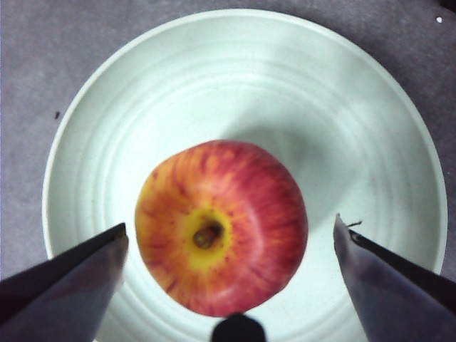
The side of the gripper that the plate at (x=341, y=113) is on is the right.
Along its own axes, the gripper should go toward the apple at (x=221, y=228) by 0.5cm left and 0.5cm up.
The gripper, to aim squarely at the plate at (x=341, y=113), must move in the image up.
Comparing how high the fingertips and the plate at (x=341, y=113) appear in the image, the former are lower.
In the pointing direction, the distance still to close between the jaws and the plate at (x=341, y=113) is 5.8cm.
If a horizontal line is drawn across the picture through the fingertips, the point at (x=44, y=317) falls below it.
